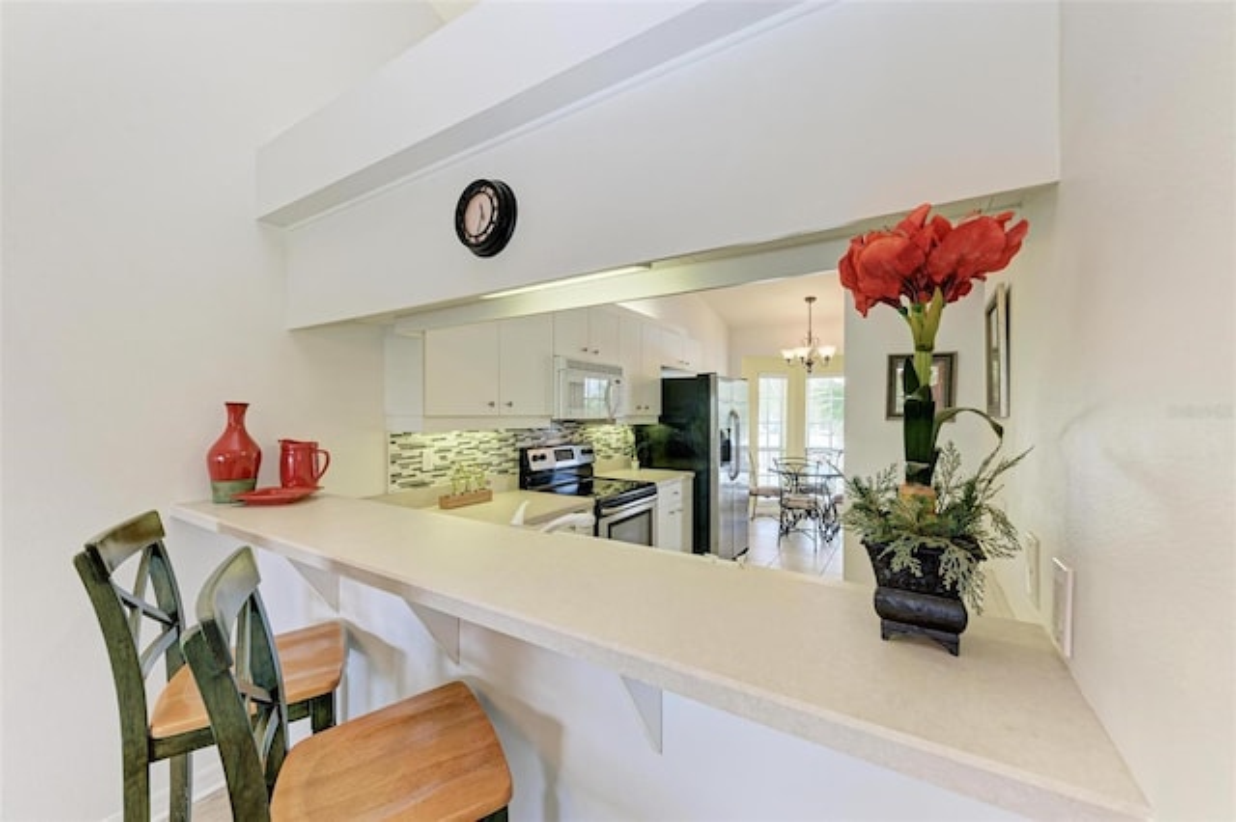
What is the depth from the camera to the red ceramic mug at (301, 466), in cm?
212.7
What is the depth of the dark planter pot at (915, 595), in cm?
74.5
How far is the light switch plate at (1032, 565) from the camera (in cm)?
86.7
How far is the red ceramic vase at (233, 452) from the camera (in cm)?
201.2
